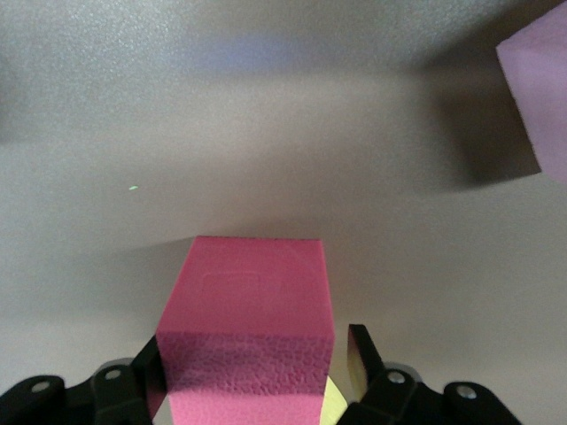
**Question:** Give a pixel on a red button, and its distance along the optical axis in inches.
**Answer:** I don't see the red button anywhere in the frame.

**Question:** At which pixel can you see a deep pink block, and how far away, in inches?
**Answer:** column 244, row 322, 4.7 inches

